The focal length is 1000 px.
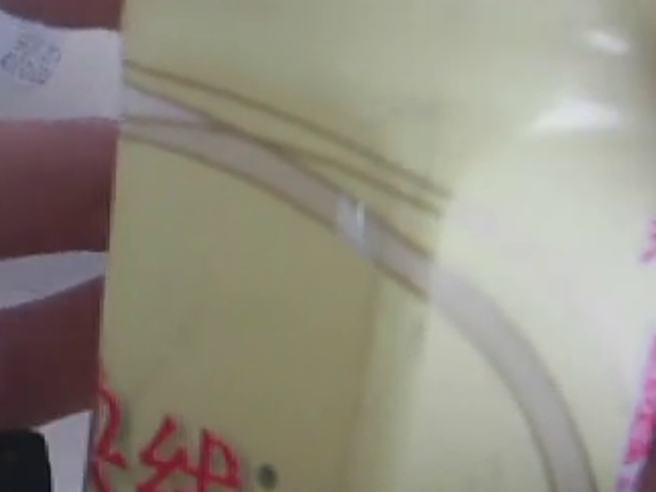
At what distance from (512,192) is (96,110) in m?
0.162

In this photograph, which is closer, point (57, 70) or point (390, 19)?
point (390, 19)

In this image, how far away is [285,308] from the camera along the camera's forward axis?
8.2 cm

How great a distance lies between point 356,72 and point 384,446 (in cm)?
3.0

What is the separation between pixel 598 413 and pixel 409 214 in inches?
1.04

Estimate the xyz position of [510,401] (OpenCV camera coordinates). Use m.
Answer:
(0.015, 0.013, 0.083)

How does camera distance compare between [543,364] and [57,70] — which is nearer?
[543,364]

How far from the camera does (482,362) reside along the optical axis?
81 mm

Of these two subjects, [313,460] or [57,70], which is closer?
[313,460]

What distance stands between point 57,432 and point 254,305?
0.168 metres

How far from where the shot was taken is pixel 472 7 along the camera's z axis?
0.079 metres

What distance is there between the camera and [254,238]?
82mm

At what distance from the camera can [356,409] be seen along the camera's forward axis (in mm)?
82

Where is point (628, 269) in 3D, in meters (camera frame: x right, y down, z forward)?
(0.025, 0.002, 0.084)

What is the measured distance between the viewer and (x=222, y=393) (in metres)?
0.087

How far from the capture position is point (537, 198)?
7.8 cm

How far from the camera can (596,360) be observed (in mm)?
85

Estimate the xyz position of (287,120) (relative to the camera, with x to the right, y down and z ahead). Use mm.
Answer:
(-3, -10, 79)

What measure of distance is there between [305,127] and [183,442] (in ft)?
0.103

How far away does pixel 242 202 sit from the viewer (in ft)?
0.267

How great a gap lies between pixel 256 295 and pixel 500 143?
0.023 metres
